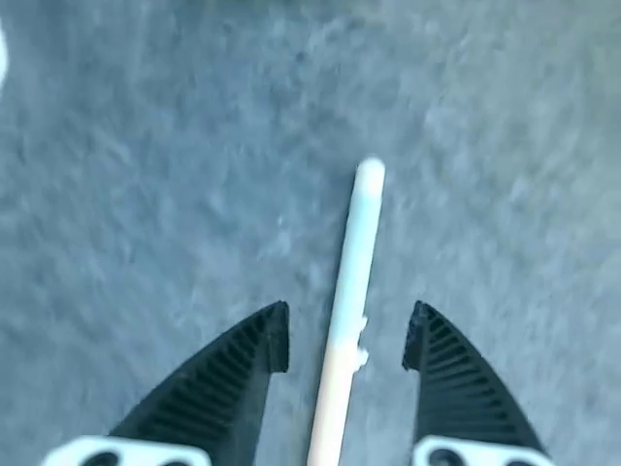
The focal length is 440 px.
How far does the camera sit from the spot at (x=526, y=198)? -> 18.9 cm, roughly.
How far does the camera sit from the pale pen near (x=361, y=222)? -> 17.7 cm, roughly.
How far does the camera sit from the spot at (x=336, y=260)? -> 18.1 cm, roughly.
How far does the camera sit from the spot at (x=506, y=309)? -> 19.0 cm, roughly.
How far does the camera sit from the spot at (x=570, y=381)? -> 19.4 cm, roughly.
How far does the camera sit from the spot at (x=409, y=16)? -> 18.0 cm, roughly.
